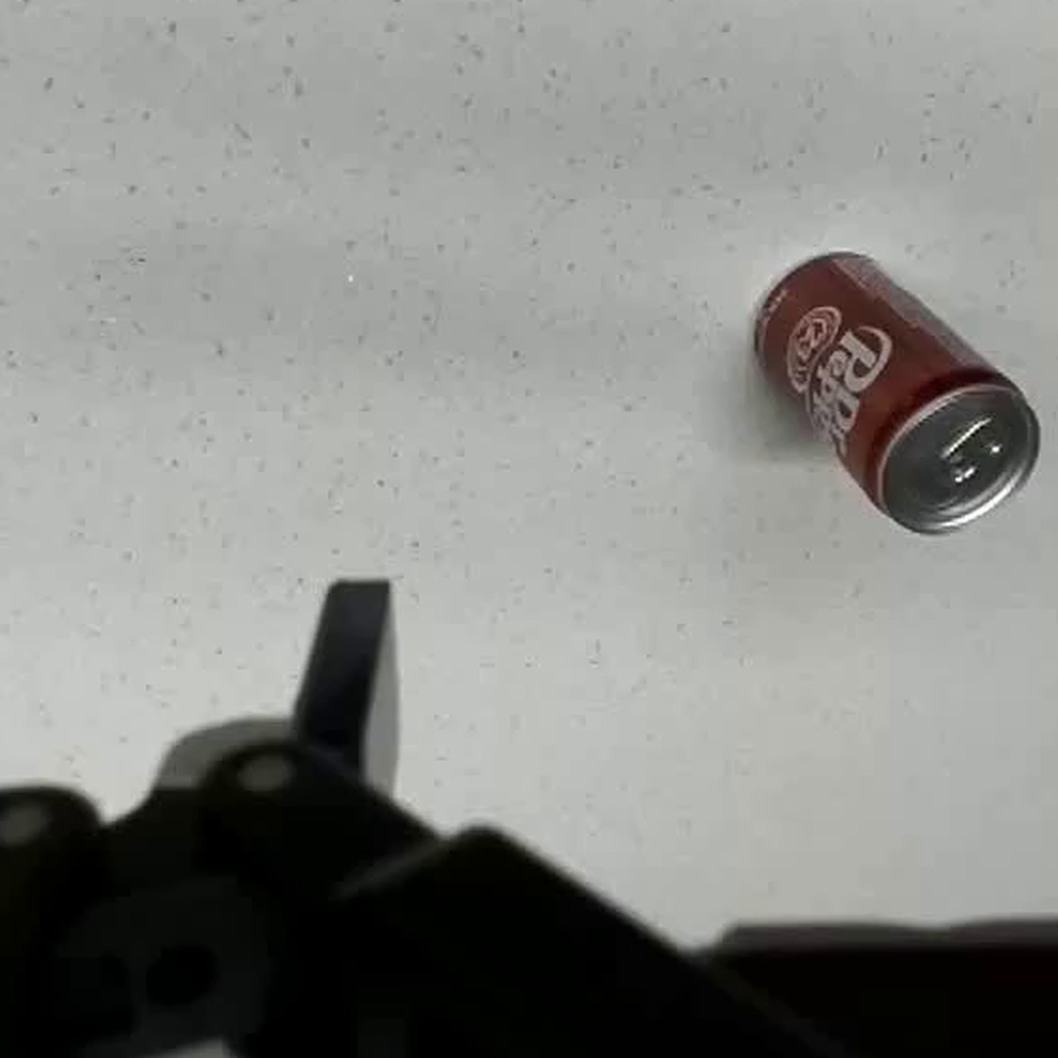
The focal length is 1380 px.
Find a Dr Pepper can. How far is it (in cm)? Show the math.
Pixel: (920, 414)
Opposite edges: (834, 449), (953, 329)
Apparent size = sqrt((953 - 834)^2 + (449 - 329)^2) = 169 px
True size: about 5.3 cm
Distance from the camera = focal length * true size / apparent size = 1380 * 5.3 / 169 = 43.3 cm
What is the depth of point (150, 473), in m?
0.487
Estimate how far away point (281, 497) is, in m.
0.504
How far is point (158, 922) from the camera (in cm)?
10.2
